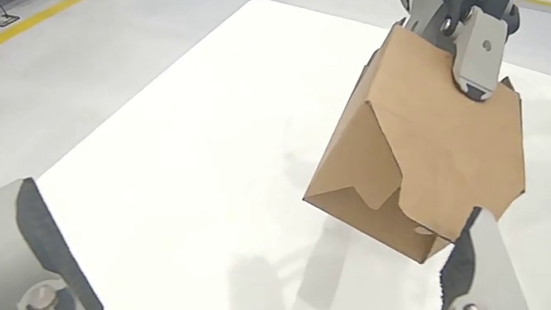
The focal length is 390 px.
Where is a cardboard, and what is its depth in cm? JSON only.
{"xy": [415, 153], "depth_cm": 16.5}
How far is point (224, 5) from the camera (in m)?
2.218
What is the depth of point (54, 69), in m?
1.670
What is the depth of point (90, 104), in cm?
150.2
